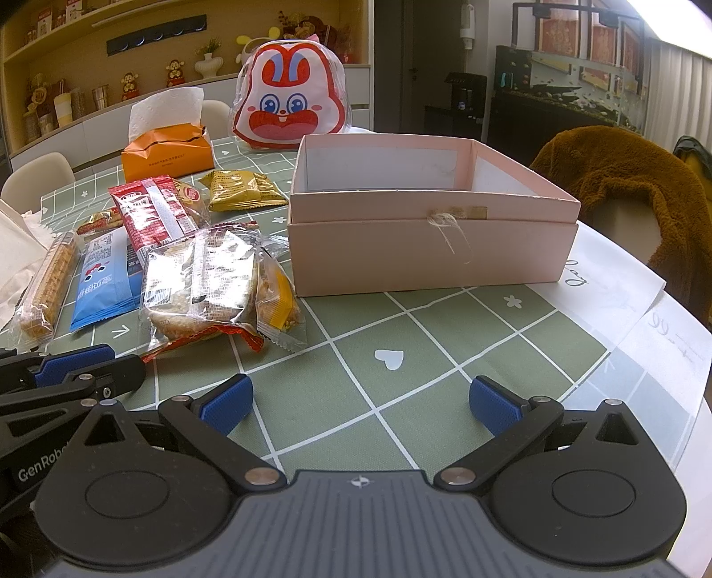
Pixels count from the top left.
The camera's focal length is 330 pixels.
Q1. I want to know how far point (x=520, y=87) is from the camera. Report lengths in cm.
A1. 171.3 cm

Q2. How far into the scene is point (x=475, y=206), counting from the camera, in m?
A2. 0.193 m

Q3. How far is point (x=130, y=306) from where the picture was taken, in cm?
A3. 19.9 cm

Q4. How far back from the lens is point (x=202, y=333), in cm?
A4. 16.7 cm

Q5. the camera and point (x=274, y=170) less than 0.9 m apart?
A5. yes

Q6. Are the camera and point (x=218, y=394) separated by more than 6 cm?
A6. yes

